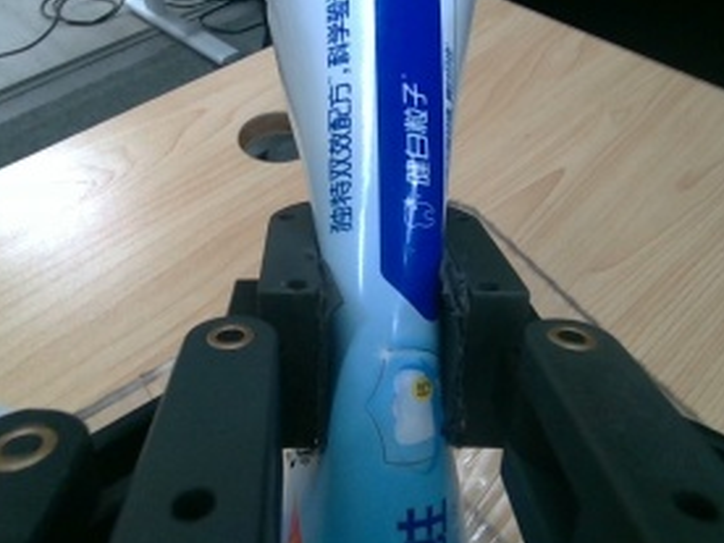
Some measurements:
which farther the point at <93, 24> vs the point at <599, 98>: the point at <93, 24>
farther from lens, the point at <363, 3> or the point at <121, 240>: the point at <121, 240>
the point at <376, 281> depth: 3.4 inches
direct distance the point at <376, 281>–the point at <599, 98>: 13.6 inches
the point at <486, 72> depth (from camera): 15.3 inches
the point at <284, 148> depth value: 13.7 inches
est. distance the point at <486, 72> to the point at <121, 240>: 10.3 inches
